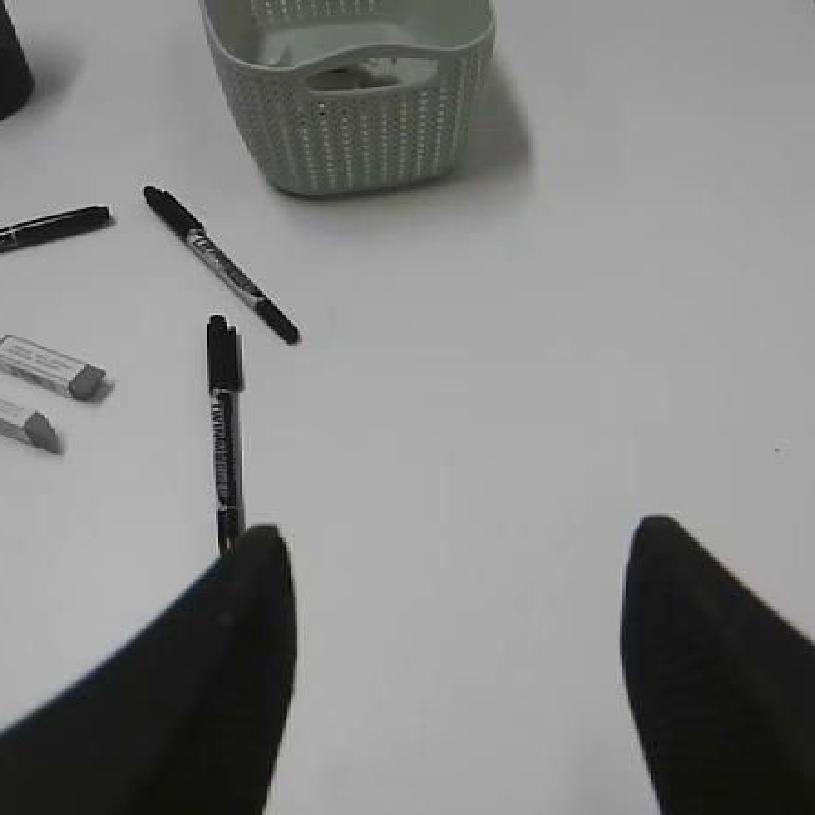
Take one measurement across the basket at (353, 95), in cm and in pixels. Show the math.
Real span ≈ 13.2 cm
Edges: (228, 98), (479, 98)
Apparent span = 479 - 228 = 251 px
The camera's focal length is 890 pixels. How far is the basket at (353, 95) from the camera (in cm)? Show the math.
Distance = focal length · real span / apparent span = 890 · 13.2 / 251 = 46.8 cm
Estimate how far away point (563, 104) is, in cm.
57.5
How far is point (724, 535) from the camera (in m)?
0.391
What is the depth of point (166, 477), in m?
0.400
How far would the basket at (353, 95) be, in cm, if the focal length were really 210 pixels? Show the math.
Distance = focal length · real span / apparent span = 210 · 13.2 / 251 = 11.0 cm
